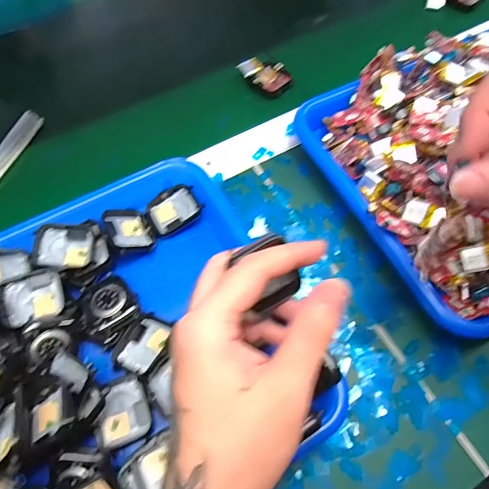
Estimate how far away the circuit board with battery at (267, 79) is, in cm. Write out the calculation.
Edges: (253, 57), (280, 95)
Real span ≈ 5.1 cm
Span in pixels = √((280 - 253)² + (95 - 57)²) = 47 px
Focal length ≈ 400 px
Distance from the camera = focal length × real span / span in pixels = 400 × 5.1 / 47 = 43.4 cm
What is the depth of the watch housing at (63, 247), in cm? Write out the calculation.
Edges: (33, 248), (93, 248)
Real span ≈ 4.8 cm
Span in pixels = 93 - 33 = 60 px
Distance from the camera = focal length × real span / span in pixels = 400 × 4.8 / 60 = 32.0 cm
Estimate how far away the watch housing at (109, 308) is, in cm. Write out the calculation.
Edges: (131, 290), (86, 335)
Real span ≈ 4.8 cm
Span in pixels = √((131 - 86)² + (335 - 290)²) = 64 px
Distance from the camera = focal length × real span / span in pixels = 400 × 4.8 / 64 = 30.0 cm
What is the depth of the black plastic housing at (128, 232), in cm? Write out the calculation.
Edges: (105, 230), (152, 230)
Real span ≈ 3.9 cm
Span in pixels = 152 - 105 = 47 px
Distance from the camera = focal length × real span / span in pixels = 400 × 3.9 / 47 = 33.2 cm
